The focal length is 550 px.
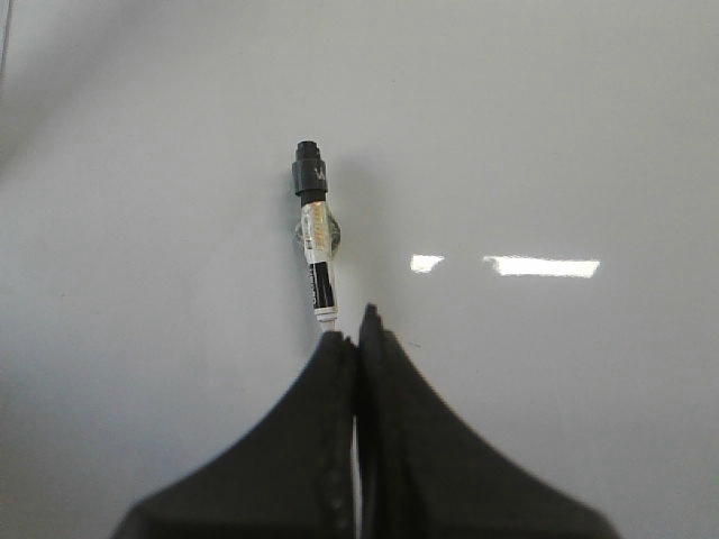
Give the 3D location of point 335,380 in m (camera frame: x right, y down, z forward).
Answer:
(-0.005, 0.025, 0.101)

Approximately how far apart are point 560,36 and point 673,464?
0.972 feet

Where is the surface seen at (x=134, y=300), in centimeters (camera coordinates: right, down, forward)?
(-15.4, 3.8, 37.6)

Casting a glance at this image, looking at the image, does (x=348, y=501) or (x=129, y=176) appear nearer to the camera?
(x=348, y=501)

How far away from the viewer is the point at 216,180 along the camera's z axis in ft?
1.266

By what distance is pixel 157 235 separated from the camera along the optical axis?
381mm

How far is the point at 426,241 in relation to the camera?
376 millimetres

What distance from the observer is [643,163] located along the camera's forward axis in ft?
1.246

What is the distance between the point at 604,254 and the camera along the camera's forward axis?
14.60 inches

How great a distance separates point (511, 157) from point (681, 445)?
0.214 metres

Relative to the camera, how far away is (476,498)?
6.2 cm

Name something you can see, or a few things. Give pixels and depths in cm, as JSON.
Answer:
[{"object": "black-and-white marker", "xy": [320, 254], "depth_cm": 34.6}, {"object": "board", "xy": [540, 136], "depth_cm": 38.5}]

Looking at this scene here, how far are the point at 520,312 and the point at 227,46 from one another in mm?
279

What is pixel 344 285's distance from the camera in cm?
37.2

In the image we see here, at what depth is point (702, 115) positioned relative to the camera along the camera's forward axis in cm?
38.3

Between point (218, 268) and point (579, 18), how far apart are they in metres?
0.311

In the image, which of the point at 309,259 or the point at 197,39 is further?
the point at 197,39

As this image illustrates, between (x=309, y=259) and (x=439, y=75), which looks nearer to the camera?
(x=309, y=259)
